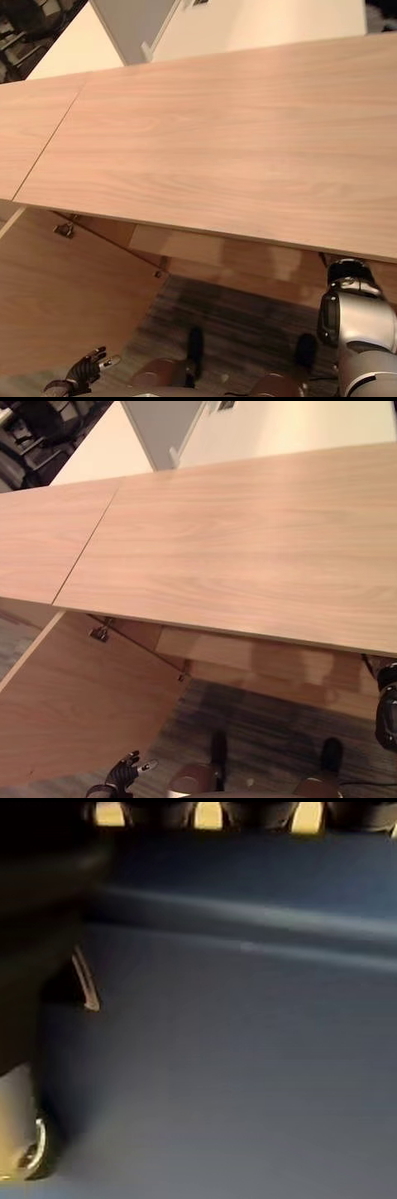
From the lens, the point at 235,1197 is about 3.7 inches away.
From where the picture was taken, the point at 271,1068 is about 3.3 inches away.
Of the point at 6,999 and the point at 269,1159, the camera is farther from the point at 269,1159.
